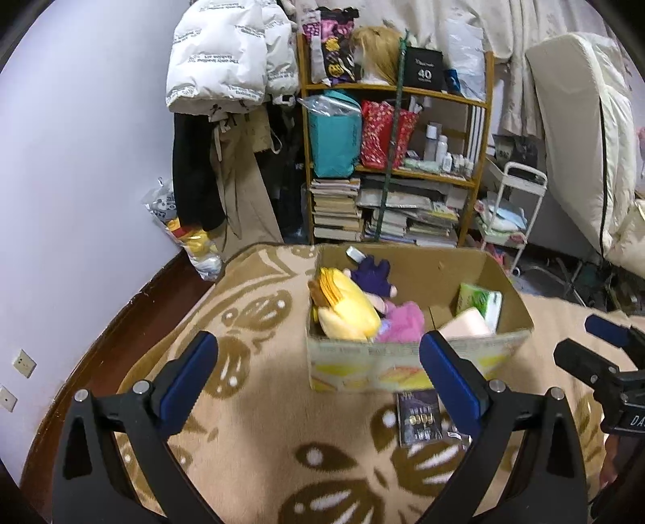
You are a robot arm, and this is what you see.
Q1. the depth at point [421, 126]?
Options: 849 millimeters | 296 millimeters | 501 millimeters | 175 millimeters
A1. 849 millimeters

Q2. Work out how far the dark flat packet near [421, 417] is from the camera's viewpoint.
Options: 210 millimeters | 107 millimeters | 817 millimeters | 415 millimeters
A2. 210 millimeters

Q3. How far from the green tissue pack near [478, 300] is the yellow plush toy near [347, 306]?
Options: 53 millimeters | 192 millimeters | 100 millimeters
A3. 192 millimeters

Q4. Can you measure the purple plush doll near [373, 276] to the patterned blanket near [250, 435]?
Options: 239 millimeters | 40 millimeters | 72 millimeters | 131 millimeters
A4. 239 millimeters

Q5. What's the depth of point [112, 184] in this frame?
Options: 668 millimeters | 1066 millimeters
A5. 668 millimeters

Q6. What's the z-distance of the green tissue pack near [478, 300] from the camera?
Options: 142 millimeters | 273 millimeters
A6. 273 millimeters

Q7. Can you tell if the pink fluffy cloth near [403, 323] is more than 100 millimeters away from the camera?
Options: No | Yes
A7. Yes

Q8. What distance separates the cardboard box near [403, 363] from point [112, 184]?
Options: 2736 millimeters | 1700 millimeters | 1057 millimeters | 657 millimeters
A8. 1057 millimeters

